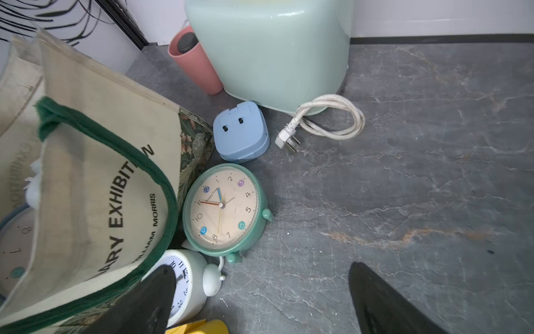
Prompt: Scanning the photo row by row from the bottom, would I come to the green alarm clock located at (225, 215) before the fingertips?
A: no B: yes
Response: A

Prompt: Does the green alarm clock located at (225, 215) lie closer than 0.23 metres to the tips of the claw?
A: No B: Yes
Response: B

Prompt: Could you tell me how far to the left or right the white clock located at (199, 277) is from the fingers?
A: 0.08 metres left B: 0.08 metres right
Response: A

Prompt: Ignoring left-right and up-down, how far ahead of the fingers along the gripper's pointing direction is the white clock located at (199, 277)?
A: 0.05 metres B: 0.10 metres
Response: B

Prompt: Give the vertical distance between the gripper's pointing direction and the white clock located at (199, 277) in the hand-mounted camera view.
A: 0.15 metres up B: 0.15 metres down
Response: B

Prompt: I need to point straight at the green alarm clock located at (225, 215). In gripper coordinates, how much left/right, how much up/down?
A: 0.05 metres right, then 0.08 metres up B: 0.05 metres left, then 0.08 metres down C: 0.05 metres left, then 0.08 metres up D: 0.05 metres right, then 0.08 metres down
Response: B

